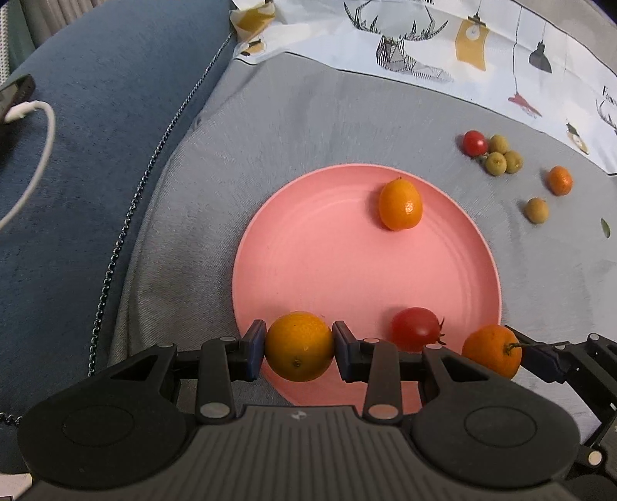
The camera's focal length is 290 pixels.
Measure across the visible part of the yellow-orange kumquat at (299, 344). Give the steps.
Actual size ≈ 3.3 cm
Endpoints: (299, 311), (299, 382)
Size in the image = 382 - 311 = 71 px
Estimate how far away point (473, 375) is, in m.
0.073
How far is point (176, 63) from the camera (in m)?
0.212
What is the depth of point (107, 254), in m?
0.168
